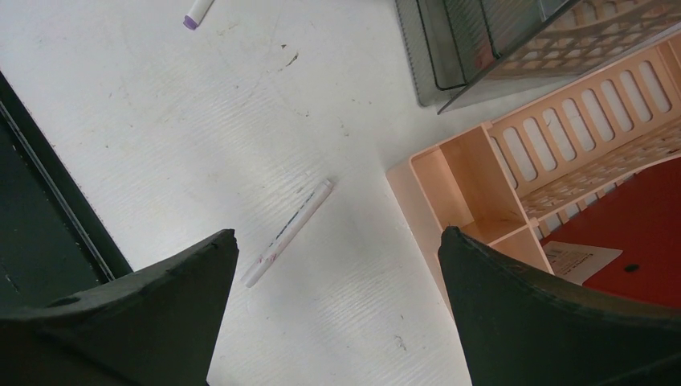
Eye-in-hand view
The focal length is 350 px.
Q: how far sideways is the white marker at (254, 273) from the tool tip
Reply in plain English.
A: From here, 3.1 inches to the left.
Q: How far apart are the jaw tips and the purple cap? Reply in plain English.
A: Roughly 11.6 inches.
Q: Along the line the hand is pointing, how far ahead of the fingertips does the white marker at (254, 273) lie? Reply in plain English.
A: Estimated 2.7 inches.
